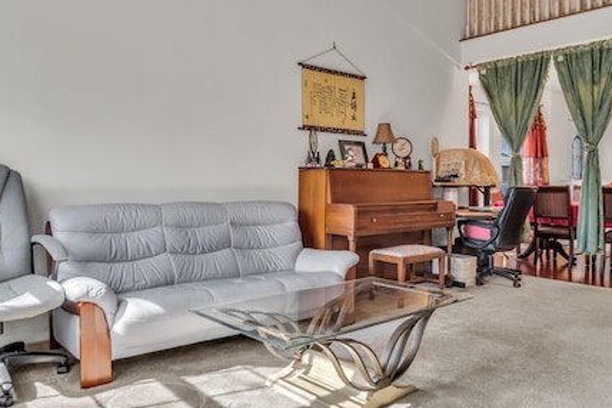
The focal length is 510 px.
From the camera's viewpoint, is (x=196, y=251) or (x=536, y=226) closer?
(x=196, y=251)

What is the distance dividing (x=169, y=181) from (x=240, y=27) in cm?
144

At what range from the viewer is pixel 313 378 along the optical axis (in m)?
2.60

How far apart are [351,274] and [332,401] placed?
4.83 ft

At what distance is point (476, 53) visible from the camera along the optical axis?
6337mm

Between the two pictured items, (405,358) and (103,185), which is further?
(103,185)

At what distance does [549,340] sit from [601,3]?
3.87m

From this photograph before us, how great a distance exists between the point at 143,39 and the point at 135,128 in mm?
664

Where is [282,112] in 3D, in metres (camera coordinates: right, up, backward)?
(-0.22, 0.82, -4.52)

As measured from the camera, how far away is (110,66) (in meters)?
3.50

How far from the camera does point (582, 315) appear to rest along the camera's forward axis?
4110mm

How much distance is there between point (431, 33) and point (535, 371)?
4278 mm

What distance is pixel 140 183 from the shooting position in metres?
3.69

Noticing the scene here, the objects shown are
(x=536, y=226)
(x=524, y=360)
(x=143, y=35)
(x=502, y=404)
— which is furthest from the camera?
(x=536, y=226)

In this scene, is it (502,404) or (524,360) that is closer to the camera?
(502,404)

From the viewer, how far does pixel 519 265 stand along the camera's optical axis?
6430mm

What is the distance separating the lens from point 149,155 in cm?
371

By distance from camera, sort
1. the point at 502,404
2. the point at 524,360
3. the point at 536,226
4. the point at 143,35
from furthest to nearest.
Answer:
the point at 536,226 → the point at 143,35 → the point at 524,360 → the point at 502,404

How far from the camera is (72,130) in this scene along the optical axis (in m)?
3.36

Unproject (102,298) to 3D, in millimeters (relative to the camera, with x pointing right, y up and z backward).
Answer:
(-1061, -489, -2594)

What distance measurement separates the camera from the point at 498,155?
8980mm

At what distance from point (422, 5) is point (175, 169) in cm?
373

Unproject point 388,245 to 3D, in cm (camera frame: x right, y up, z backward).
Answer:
(83, -42, -523)
